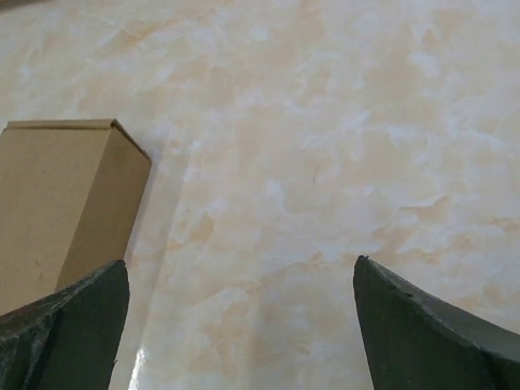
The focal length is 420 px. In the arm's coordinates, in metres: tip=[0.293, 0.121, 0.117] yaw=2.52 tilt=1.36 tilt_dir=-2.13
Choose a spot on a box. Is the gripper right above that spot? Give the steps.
Box: at (53, 207)
Where the gripper would land: (294, 328)
Offset right in the picture ≈ -0.134 m
Offset up in the picture ≈ 0.068 m
Picture right, in the arm's axes = (cos(yaw), sin(yaw)) = (cos(2.52), sin(2.52)) = (-0.813, 0.582)
Picture up, in the arm's axes = (-sin(yaw), cos(yaw)) = (-0.582, -0.813)
Move = offset right × picture right + offset up × picture up = -0.134 × (-0.813, 0.582) + 0.068 × (-0.582, -0.813) = (0.069, -0.133) m
New position = tip + move = (0.293, 0.121) + (0.069, -0.133) = (0.362, -0.012) m
Length of the move = √(0.069² + (-0.133)²) = 0.150 m
Lined up (within 0.02 m)? 0.150 ≥ 0.02, so no
